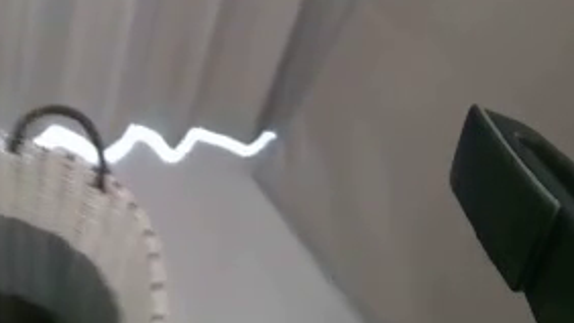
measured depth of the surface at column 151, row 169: 156 cm
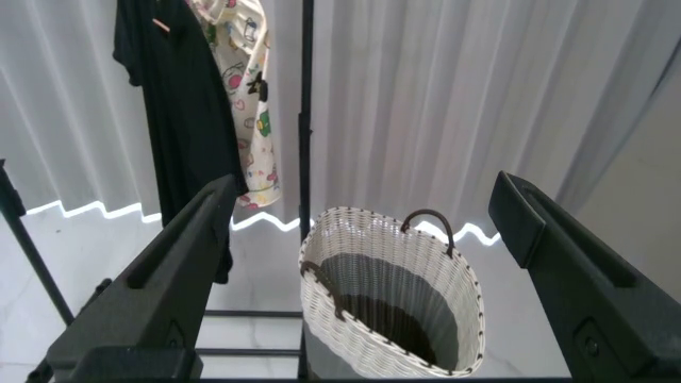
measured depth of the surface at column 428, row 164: 140 cm
